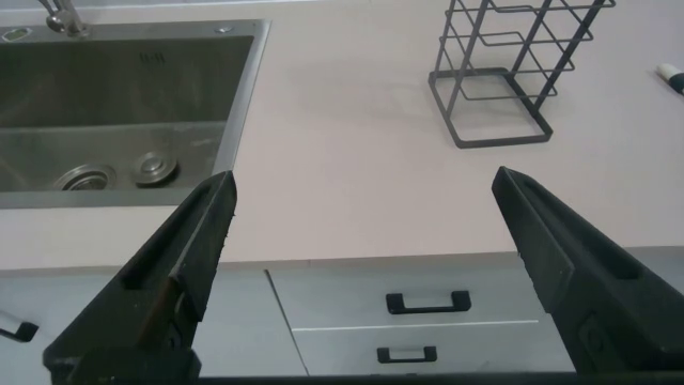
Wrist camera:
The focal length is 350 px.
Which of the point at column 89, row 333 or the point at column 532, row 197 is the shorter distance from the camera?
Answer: point at column 89, row 333
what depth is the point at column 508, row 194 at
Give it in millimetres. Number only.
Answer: 120
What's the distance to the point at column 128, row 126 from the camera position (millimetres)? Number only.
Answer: 735
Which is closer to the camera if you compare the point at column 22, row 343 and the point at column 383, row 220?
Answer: point at column 383, row 220
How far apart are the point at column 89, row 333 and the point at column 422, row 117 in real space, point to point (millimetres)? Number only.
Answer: 456
